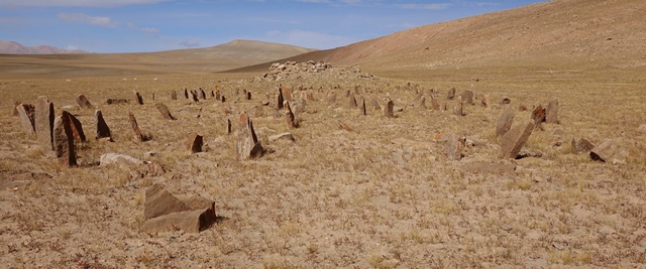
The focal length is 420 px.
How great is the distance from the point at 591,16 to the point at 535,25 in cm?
893

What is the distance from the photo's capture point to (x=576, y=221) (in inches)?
297

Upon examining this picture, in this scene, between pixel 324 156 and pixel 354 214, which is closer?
pixel 354 214

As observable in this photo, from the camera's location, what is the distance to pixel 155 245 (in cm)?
689

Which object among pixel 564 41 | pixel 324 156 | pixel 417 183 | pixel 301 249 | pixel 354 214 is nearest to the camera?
pixel 301 249

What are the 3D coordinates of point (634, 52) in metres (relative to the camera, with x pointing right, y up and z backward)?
(38.10, 10.00, -51.31)

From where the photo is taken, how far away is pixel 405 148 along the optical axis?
43.5 ft

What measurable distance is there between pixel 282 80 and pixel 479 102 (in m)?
21.6

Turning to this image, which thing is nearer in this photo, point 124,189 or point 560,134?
point 124,189

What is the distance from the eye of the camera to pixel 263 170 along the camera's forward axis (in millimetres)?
11008

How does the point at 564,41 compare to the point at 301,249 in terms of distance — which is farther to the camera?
the point at 564,41

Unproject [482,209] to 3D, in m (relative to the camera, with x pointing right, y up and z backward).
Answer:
(3.14, -1.47, -8.23)

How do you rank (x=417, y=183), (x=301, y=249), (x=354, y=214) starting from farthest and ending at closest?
1. (x=417, y=183)
2. (x=354, y=214)
3. (x=301, y=249)

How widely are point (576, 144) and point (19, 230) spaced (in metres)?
13.6

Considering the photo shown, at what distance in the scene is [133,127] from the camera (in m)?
14.5

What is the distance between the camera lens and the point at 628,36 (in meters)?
57.4

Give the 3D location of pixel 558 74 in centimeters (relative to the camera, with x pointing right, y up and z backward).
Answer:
(2563, 658, -4559)

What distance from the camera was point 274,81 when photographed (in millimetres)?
41562

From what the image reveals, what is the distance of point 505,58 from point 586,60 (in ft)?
46.0

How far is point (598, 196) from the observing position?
28.5ft

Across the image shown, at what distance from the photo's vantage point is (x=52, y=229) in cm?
742

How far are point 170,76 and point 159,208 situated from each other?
65668 mm

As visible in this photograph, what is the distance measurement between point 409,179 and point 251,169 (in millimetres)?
4093
